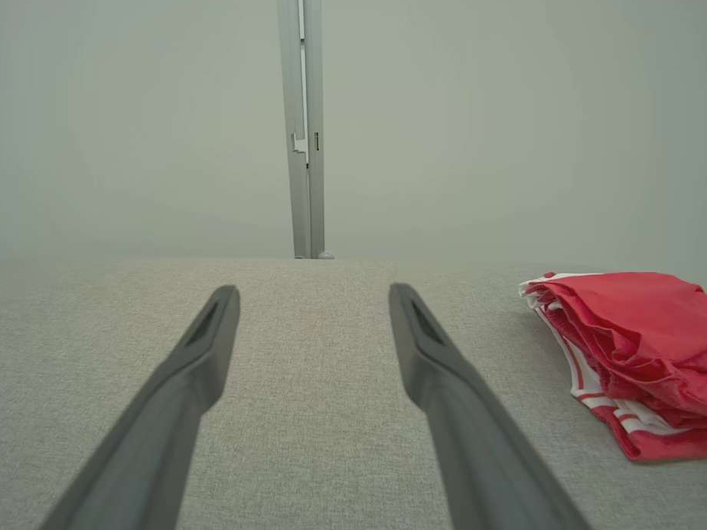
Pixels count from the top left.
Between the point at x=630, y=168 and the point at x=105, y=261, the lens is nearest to the point at x=105, y=261.
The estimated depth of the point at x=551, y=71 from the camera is 70.0 cm.
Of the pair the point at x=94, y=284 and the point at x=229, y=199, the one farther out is the point at x=229, y=199.
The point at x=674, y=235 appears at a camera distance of 81.6 cm.
